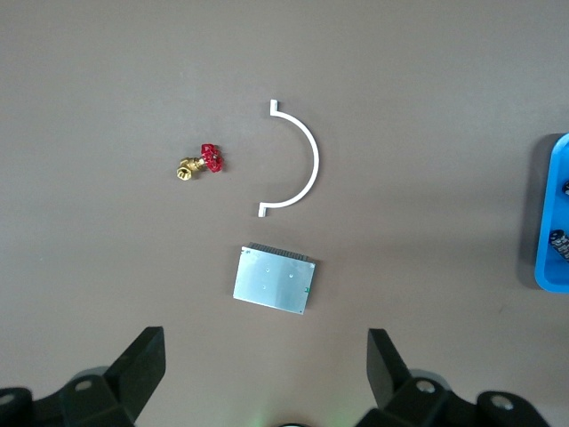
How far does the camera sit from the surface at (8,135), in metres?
Roughly 0.638m from the viewpoint.
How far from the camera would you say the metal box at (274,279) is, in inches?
Estimated at 23.8in.
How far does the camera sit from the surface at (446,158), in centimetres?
Estimated at 57.5cm.
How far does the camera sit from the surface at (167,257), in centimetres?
65.4cm.
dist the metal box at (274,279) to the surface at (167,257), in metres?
Approximately 0.213m.
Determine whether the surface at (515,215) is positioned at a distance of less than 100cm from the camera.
yes
